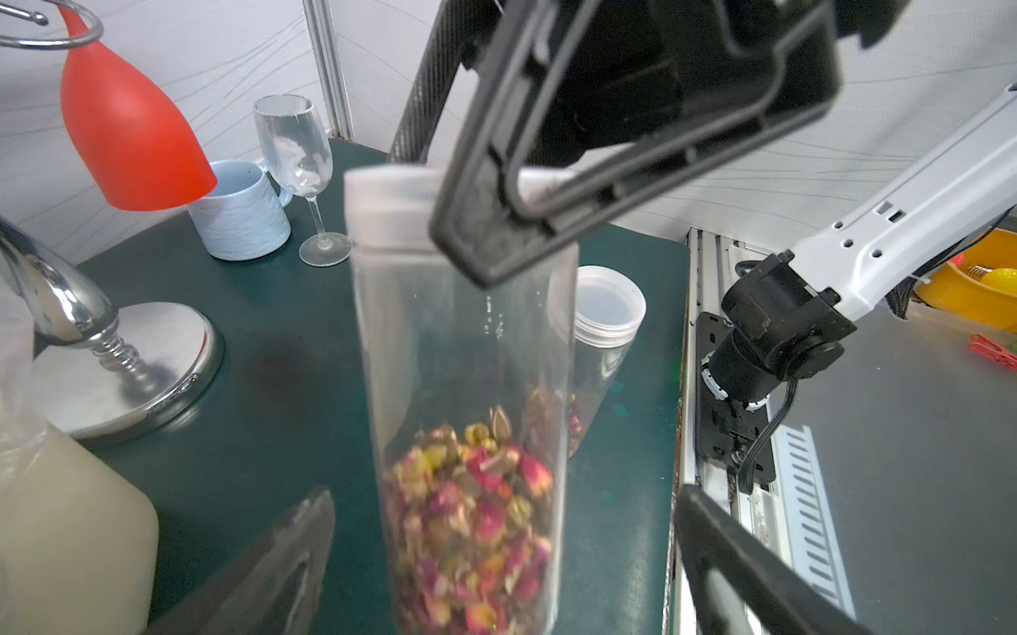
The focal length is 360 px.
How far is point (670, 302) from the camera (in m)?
0.494
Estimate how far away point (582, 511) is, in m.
0.307
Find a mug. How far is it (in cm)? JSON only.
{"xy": [238, 217], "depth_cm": 42.7}
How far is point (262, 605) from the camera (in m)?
0.069
